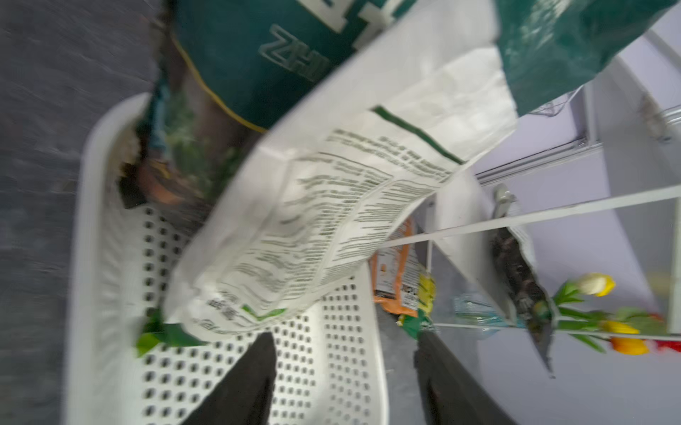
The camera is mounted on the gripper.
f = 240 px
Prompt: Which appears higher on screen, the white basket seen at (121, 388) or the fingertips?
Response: The fingertips are higher in the picture.

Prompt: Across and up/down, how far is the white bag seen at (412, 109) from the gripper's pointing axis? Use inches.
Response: Aligning the claw with the white bag seen at (412, 109) in the gripper's own frame takes 1.1 in to the right and 3.1 in up.

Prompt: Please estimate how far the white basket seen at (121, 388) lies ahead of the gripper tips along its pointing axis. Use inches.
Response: Something like 1.8 in.

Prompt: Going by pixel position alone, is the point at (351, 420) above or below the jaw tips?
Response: In the camera image, the point at (351, 420) is below the jaw tips.

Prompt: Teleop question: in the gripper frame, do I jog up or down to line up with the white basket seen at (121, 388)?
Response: To aim directly at the white basket seen at (121, 388), the end effector must shift, in its own frame, down.

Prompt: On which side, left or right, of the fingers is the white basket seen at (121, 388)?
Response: Left, as far as I can tell.

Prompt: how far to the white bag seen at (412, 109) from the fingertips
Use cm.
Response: Around 9.2 cm to the white bag seen at (412, 109).

